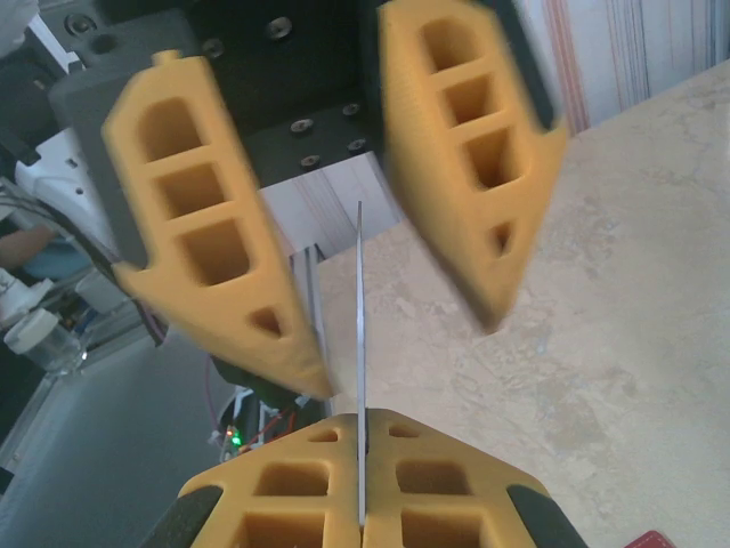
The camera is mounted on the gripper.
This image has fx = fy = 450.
I'd like the distance from the camera to pixel (121, 507). I need it in cm. Digits only.
Answer:
49.9
camera to pixel (505, 29) distance pls
I need it in cm. Digits only.
Answer:
8.3
From where this photo was taken, how far away is pixel (530, 152)? I need it in cm. Digits only.
Answer:
8.0
Which is farther away in this picture, pixel (389, 296) or pixel (525, 316)?
Answer:
pixel (389, 296)
distance camera pixel (583, 150)
I need it in cm. Digits only.
Answer:
62.8
What depth does the camera see pixel (443, 104) at? I need it in cm. Digits only.
Answer:
8.1
Could you tell me how far apart pixel (121, 507) and pixel (443, 104) really are? I need it in cm. Digits only.
Answer:
58.5
